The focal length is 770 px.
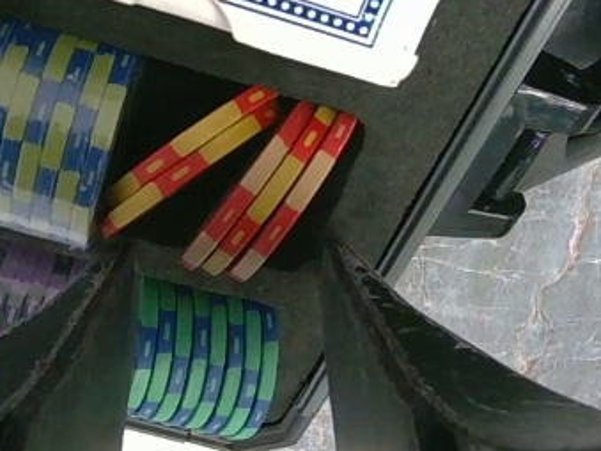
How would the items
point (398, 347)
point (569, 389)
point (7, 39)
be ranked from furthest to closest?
point (569, 389)
point (7, 39)
point (398, 347)

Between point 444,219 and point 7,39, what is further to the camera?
point 444,219

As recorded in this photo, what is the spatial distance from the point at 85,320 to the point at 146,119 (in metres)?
0.042

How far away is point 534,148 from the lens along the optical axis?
0.456 feet

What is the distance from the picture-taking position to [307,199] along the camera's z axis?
12.8cm

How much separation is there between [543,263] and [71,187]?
0.487 feet

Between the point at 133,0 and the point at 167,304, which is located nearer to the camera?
the point at 133,0

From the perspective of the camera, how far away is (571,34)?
0.566 feet

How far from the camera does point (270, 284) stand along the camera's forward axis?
157 millimetres

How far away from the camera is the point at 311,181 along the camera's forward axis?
12.8 cm

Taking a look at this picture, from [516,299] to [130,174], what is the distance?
146mm

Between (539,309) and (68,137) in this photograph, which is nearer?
(68,137)

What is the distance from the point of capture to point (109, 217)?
127mm

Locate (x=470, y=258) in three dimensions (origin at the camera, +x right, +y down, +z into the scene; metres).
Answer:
(0.047, 0.009, 0.223)

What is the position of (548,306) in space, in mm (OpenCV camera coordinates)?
(72, 23, 235)

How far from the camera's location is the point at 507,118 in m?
0.128

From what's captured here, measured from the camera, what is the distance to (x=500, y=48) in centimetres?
11.7

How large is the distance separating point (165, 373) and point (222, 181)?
4.6 cm

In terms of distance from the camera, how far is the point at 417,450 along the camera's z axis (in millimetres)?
73

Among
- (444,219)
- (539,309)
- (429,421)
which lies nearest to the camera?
(429,421)

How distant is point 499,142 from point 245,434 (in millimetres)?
83

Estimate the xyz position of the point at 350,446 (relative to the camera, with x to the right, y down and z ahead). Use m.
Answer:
(0.007, 0.031, 0.112)

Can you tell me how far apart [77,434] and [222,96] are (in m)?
0.060
